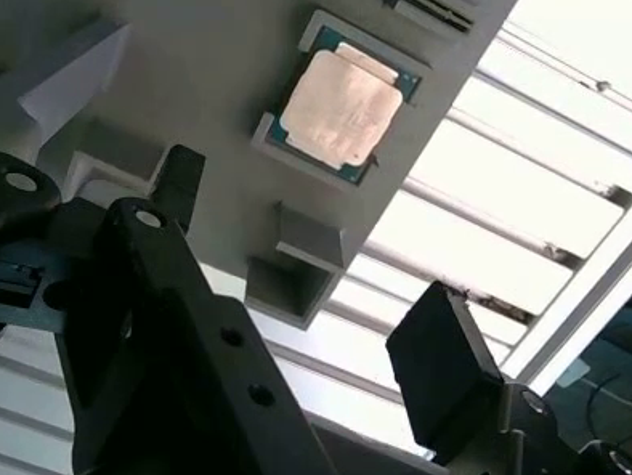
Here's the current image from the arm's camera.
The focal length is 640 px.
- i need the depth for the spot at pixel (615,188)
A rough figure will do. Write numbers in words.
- thirty-two centimetres
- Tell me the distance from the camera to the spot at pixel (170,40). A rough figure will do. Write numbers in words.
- twenty-seven centimetres
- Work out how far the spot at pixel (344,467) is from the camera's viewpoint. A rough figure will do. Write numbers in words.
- eight centimetres
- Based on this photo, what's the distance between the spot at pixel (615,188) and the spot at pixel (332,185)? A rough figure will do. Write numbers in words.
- fourteen centimetres
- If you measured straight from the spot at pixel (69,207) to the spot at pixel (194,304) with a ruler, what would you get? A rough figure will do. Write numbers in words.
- four centimetres
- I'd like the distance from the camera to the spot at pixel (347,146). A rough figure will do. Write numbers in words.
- twenty-eight centimetres
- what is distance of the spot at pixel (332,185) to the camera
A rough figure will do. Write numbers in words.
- thirty-one centimetres
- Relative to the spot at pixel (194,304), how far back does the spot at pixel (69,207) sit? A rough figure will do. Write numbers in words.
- two centimetres
